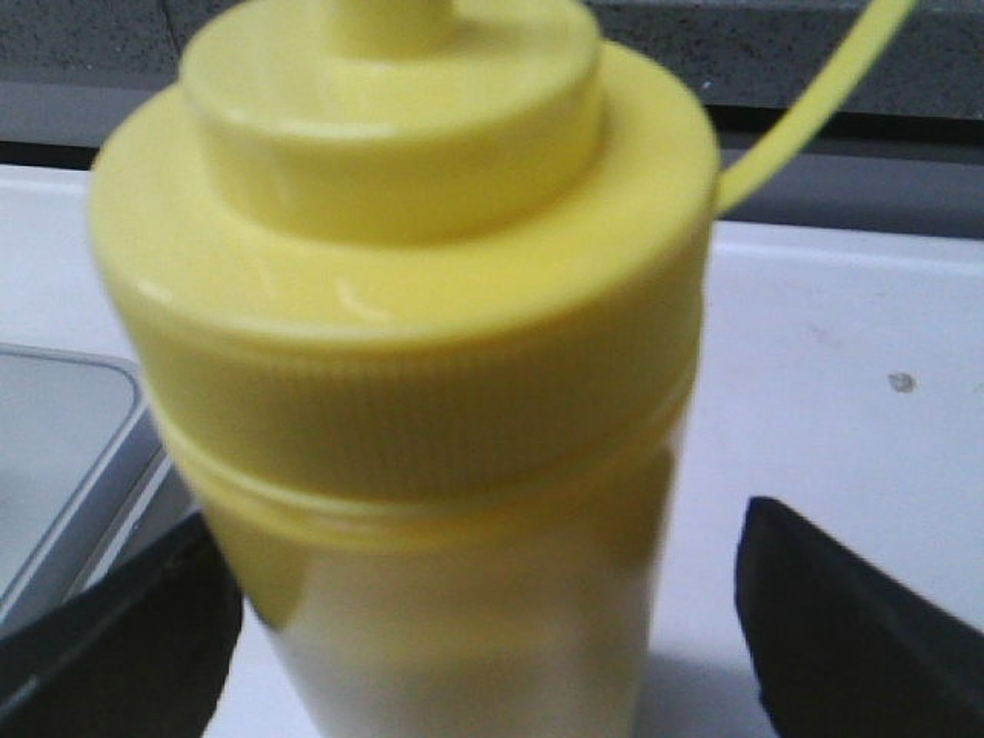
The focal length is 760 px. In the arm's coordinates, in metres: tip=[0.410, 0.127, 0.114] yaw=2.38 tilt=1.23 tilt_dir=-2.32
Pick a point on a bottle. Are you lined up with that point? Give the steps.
Bottle: pixel (402, 234)
Going straight down, the gripper lands at: (506, 559)
Offset right in the picture ≈ -0.004 m
Offset up in the picture ≈ -0.018 m (as if seen from straight overhead; perspective puts the point's pixel above the landing spot)
Picture right, in the arm's axes = (cos(yaw), sin(yaw)) = (cos(2.38), sin(2.38)) = (-0.724, 0.690)
Picture up, in the arm's axes = (-sin(yaw), cos(yaw)) = (-0.690, -0.724)
Move = offset right · picture right + offset up · picture up = -0.004 · (-0.724, 0.690) + (-0.018) · (-0.690, -0.724) = (0.015, 0.010) m
Target = tip + move = (0.410, 0.127) + (0.015, 0.010) = (0.425, 0.137) m
Length of the move = √(0.015² + 0.010²) = 0.018 m
Lined up (within 0.02 m)? 0.018 < 0.02, so yes
